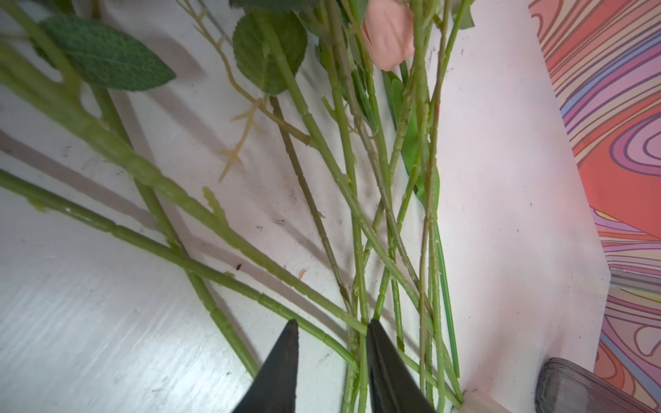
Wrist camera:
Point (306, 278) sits 0.15 meters from the camera.
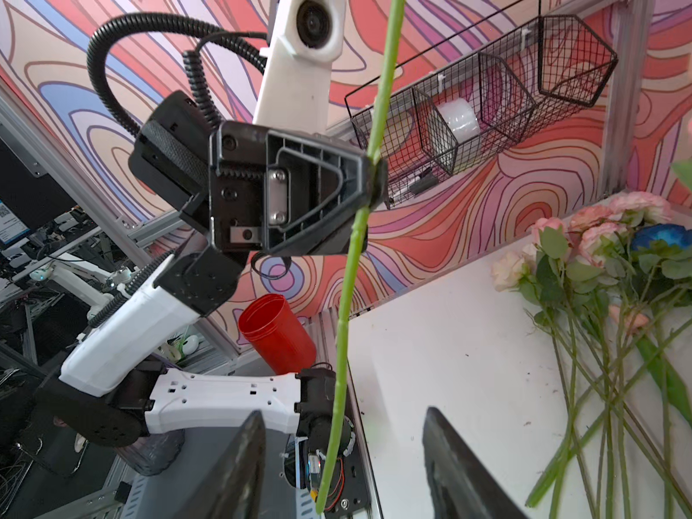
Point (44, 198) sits 0.57 meters from the camera.
